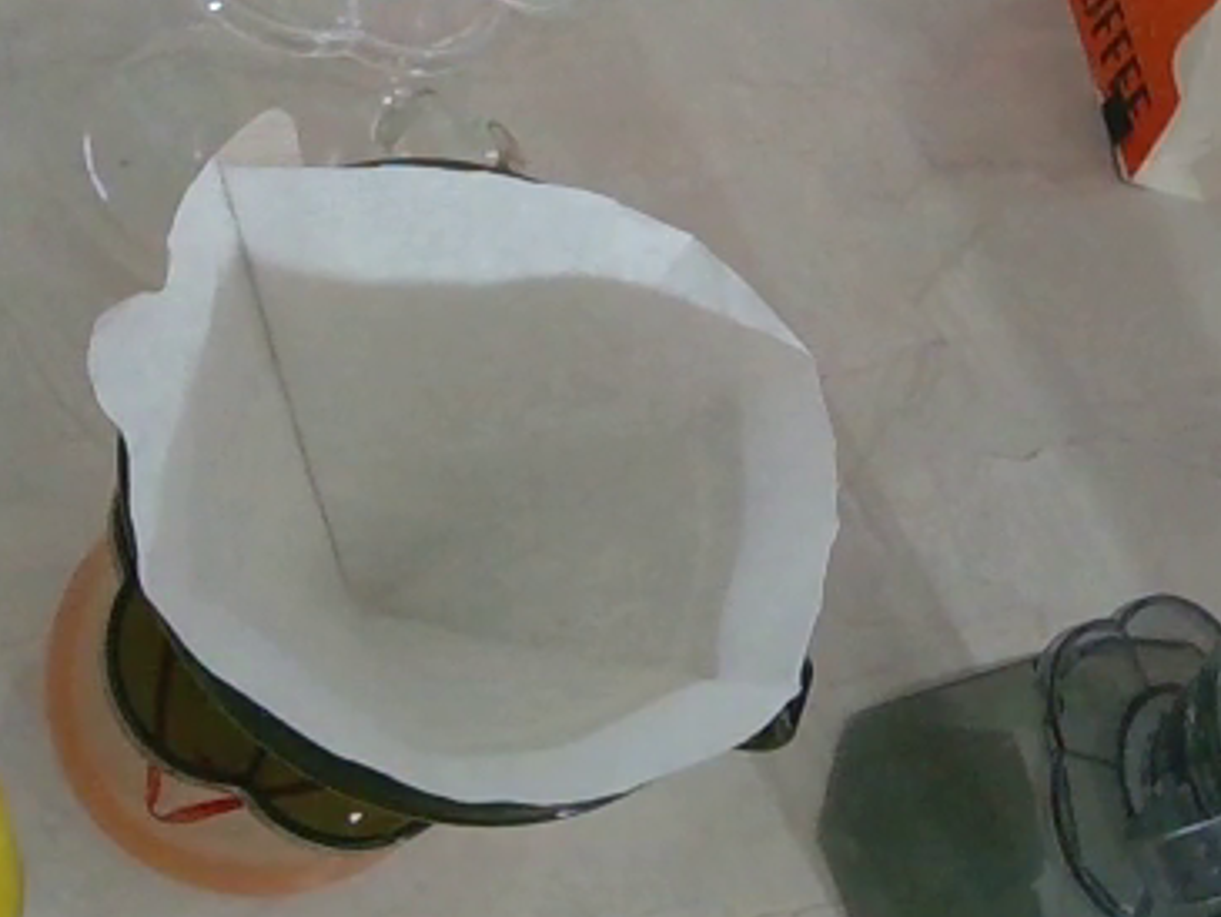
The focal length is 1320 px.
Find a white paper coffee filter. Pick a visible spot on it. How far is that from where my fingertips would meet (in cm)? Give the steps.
Where the fingertips would meet: pixel (670, 833), depth: about 9.3 cm
White paper coffee filter: pixel (483, 456), depth: about 23.3 cm
Forward = object depth - fingertip depth = 23.3 - 9.3 = 14.0 cm
Right of the fingertips: about -3.2 cm
Down from the fingertips: about -1.4 cm
Total distance = sqrt(forward^2 + right^2 + down^2) = sqrt(14.0^2 + (-3.2)^2 + (-1.4)^2) = 14.4 cm
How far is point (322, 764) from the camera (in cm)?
16.5
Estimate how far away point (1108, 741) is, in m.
0.309
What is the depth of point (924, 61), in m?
0.557
